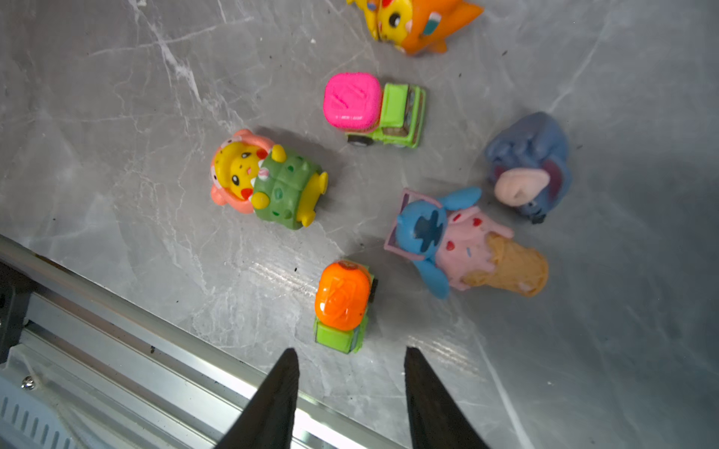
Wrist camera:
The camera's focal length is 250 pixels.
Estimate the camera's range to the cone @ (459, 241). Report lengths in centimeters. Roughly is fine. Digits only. 11
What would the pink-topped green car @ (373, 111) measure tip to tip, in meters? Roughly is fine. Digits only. 0.05
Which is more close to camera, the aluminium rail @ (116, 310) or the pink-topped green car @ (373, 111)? pink-topped green car
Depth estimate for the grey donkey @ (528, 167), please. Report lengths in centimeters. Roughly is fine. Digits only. 12
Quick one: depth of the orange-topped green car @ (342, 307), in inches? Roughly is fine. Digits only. 5
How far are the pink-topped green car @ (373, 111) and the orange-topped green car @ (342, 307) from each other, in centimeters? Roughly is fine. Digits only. 9
